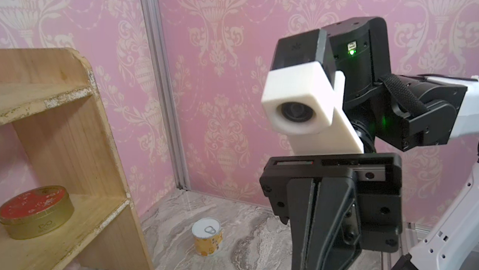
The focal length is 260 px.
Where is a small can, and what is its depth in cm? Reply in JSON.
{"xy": [207, 228], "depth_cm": 67.7}
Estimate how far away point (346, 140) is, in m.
0.175
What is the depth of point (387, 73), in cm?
24.1
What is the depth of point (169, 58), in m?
0.814
